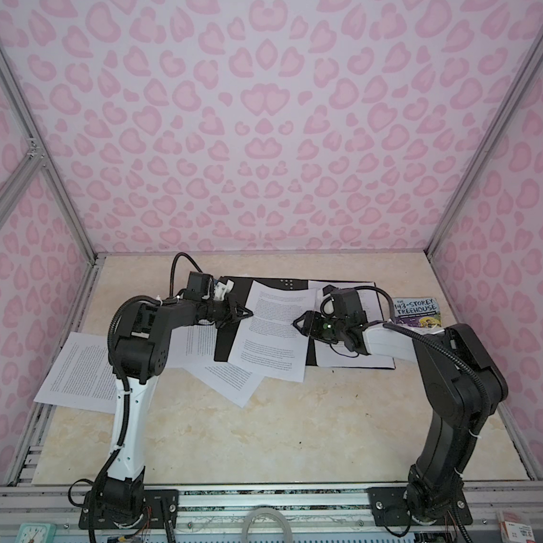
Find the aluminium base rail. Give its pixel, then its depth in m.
(345, 513), 0.748 m
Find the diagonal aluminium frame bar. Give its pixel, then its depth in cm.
(33, 159), 90.9 cm
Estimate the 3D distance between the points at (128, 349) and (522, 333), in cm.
94.0
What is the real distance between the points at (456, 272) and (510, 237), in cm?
24.6
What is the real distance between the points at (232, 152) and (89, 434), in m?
0.82
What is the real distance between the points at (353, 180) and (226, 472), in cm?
86.3
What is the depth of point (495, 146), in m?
0.94
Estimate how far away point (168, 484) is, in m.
0.79
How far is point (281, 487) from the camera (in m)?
0.78
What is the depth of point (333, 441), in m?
0.84
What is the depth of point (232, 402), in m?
0.90
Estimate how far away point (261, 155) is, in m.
1.00
